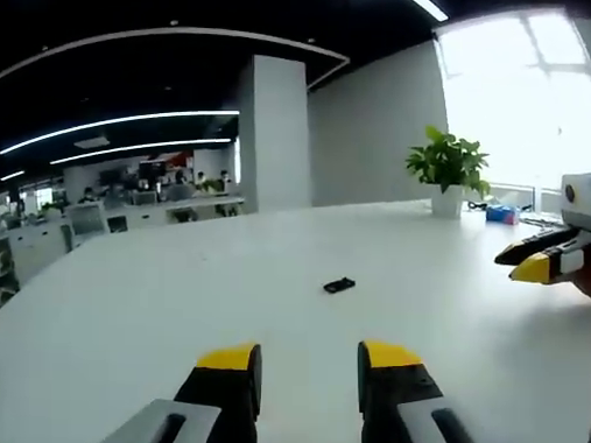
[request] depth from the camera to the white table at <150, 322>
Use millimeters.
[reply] 227 millimeters
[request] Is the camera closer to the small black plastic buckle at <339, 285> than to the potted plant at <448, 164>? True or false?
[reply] true
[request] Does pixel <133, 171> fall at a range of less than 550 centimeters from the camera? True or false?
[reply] true
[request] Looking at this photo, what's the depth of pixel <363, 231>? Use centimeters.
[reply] 64.1 centimeters
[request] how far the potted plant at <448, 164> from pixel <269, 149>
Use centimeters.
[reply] 202.9 centimeters
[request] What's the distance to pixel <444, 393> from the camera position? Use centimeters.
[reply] 11.7 centimeters
